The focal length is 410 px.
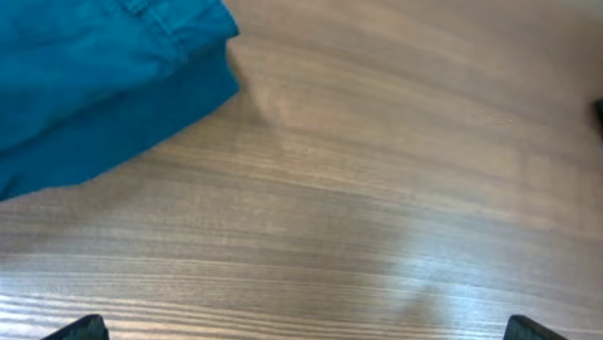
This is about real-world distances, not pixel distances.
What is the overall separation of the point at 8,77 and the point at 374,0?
16.20 inches

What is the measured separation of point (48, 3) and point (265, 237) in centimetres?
23.1

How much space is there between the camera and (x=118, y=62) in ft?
0.765

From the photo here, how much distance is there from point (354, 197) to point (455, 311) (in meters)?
0.162

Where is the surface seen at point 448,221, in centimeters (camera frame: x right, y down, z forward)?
(16.3, 5.7, 44.6)

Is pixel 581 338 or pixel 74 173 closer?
pixel 74 173

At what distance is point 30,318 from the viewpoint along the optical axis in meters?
0.284

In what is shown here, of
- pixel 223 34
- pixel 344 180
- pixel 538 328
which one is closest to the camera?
pixel 538 328

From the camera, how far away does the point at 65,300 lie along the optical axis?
29.5cm

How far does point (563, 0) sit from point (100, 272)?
2.468 feet

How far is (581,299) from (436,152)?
0.265 metres

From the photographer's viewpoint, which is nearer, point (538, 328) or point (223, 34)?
point (538, 328)

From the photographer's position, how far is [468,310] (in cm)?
42.1

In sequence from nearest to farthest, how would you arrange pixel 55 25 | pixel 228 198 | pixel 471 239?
pixel 55 25, pixel 228 198, pixel 471 239

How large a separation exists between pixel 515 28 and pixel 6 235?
0.657 meters

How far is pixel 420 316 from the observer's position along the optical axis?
0.398 meters

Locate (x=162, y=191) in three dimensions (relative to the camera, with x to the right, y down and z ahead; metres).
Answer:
(-0.117, 0.018, 0.344)

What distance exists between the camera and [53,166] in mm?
252

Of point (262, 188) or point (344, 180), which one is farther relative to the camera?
point (344, 180)

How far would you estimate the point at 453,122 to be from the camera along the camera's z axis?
1.615ft

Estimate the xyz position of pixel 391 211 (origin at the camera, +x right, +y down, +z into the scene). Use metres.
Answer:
(0.094, 0.043, 0.422)

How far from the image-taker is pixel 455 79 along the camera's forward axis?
516 mm

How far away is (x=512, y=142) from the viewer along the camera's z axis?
521 mm
